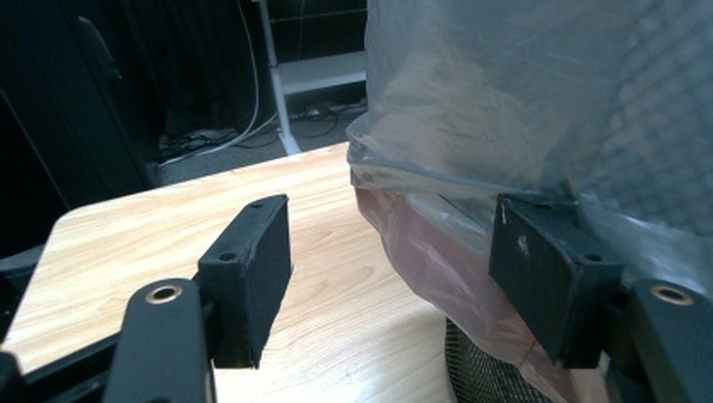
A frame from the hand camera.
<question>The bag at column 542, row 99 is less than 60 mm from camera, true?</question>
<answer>no</answer>
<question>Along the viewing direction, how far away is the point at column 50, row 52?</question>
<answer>roughly 1040 mm</answer>
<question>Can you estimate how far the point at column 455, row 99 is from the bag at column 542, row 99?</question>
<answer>roughly 22 mm</answer>
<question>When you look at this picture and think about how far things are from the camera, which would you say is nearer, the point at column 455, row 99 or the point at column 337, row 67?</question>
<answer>the point at column 455, row 99</answer>
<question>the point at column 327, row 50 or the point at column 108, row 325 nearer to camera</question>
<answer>the point at column 108, row 325</answer>
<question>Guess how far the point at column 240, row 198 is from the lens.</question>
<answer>roughly 426 mm</answer>
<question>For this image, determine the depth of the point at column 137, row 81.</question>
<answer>roughly 1646 mm</answer>
